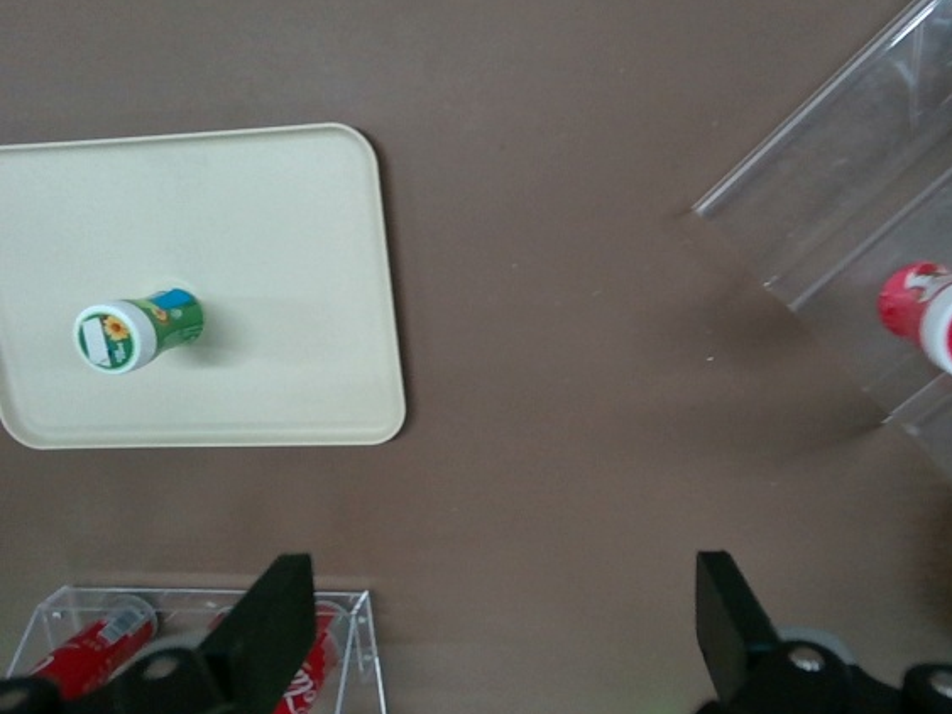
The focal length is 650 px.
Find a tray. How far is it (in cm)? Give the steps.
Location: (305, 264)
Edges: (199, 134), (203, 445)
Apparent size = √((203 − 199)² + (445 − 134)²) = 311 px
True size ≈ 27.3 cm
Distance = focal length × true size / apparent size = 650 × 27.3 / 311 = 57.1 cm
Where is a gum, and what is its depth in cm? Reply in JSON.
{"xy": [136, 329], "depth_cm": 47.7}
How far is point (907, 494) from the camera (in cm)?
54.2
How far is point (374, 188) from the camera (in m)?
0.52
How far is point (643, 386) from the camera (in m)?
0.54
